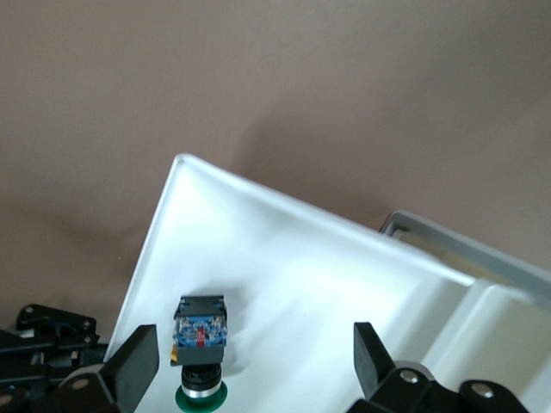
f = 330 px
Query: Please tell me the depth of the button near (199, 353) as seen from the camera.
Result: The camera is 224mm from the button near (199, 353).
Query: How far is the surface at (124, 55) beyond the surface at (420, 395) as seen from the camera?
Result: About 203mm.
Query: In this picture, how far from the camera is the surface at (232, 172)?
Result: About 329mm from the camera.
